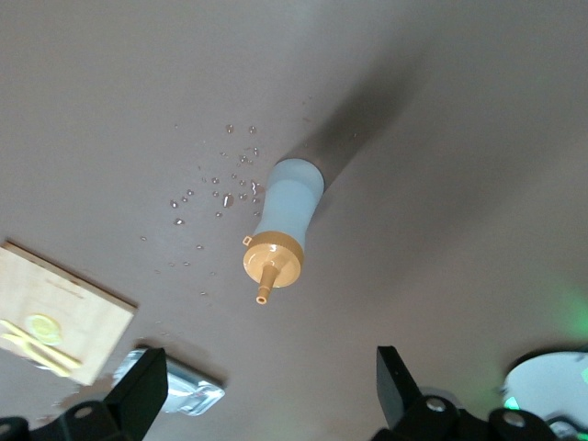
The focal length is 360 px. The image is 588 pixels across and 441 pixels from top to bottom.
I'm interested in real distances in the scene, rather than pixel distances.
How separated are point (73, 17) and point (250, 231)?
0.314 metres

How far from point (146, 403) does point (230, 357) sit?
59.9cm

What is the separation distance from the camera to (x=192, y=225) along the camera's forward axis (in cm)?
51.3

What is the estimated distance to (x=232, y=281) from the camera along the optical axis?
56.6 centimetres

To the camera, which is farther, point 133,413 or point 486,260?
point 486,260

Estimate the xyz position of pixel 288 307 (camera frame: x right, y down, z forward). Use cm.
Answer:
(-1.2, 14.0, 58.3)

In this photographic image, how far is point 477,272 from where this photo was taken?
490 mm

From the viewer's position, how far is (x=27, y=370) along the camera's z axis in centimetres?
83.2

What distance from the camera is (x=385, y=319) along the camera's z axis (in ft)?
1.865

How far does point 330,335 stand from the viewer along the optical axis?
61.0 cm

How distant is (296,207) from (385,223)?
6.28 inches

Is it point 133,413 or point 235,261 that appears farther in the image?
point 235,261

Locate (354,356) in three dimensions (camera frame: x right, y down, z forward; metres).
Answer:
(0.104, 0.241, 0.634)

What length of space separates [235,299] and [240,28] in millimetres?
403

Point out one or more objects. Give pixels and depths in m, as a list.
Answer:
- bottle (280, 232): 0.315 m

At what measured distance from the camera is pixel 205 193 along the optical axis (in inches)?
18.82

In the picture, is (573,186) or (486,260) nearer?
(573,186)

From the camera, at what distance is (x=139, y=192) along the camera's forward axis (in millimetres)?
492
